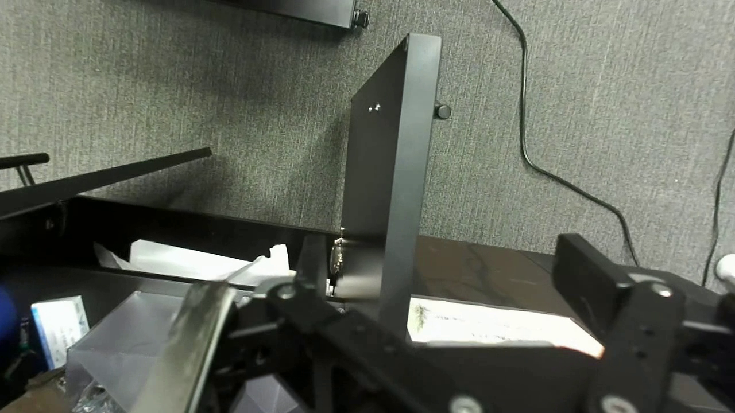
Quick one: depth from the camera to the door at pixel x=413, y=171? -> 0.249 m
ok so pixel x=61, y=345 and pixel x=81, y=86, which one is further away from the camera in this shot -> pixel x=81, y=86
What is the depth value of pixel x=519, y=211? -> 1.144 m
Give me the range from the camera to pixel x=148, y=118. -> 1.012 m
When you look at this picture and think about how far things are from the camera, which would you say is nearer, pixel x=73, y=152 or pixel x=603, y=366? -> pixel x=603, y=366
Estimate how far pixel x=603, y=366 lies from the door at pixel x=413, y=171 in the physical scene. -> 0.179 m
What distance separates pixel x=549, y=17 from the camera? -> 1.042 m
